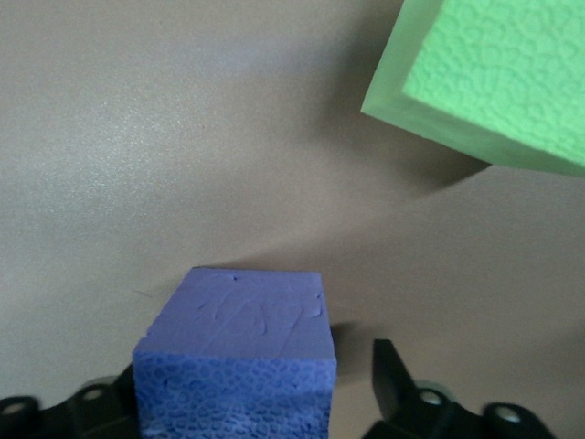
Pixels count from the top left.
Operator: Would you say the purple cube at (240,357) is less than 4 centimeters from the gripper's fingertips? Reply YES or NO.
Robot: NO.
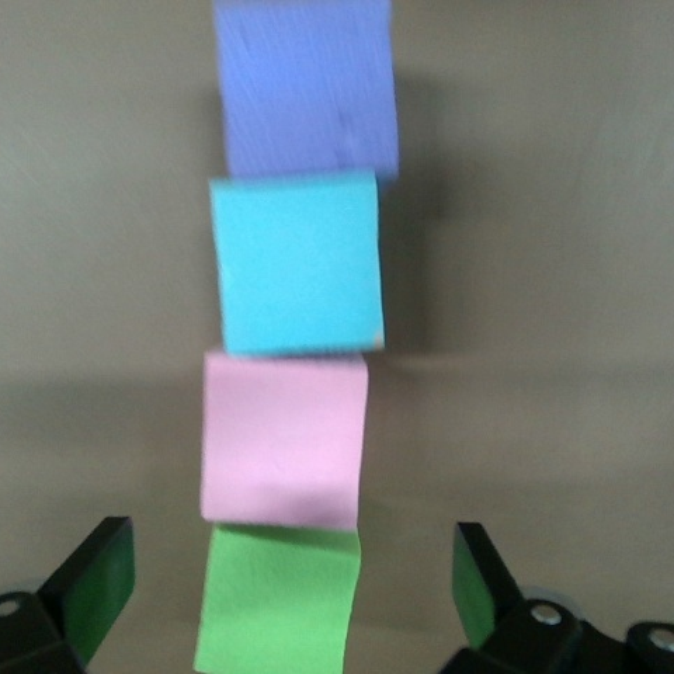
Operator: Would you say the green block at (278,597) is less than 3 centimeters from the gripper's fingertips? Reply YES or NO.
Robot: NO.
